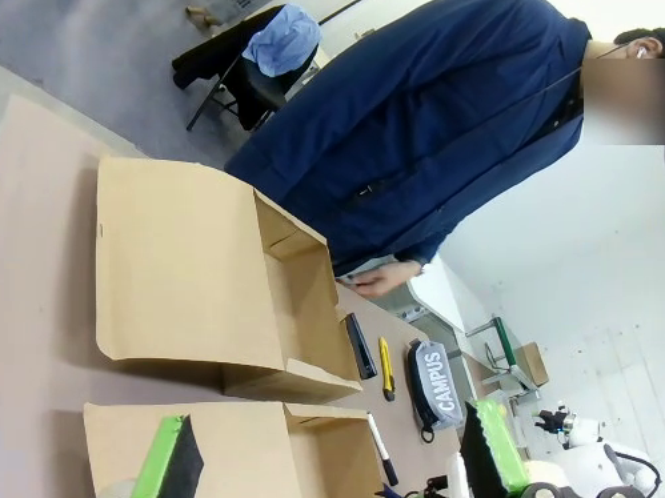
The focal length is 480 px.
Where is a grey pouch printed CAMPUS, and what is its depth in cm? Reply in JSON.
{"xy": [437, 385], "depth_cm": 105.6}
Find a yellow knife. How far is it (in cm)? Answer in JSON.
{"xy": [387, 366], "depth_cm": 94.3}
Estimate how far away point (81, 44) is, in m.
1.634
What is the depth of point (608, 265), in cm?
326.2
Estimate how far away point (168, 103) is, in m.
2.038
